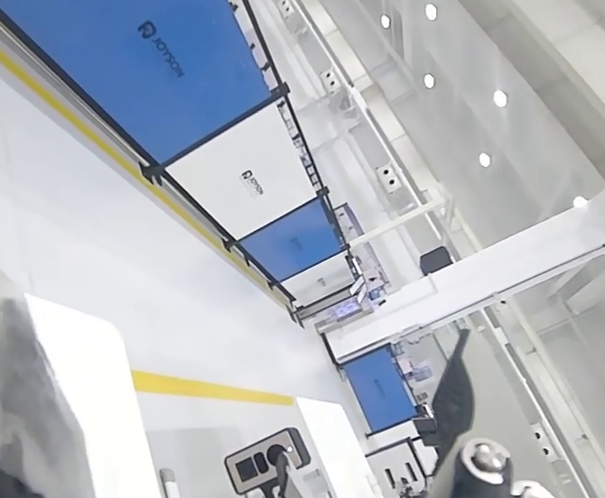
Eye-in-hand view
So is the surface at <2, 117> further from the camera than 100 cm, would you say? yes
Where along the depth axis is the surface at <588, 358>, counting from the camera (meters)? 6.258 m
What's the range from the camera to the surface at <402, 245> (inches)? 272.4 in
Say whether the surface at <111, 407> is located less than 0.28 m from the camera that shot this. no
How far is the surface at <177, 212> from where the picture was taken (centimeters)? 342.4 cm
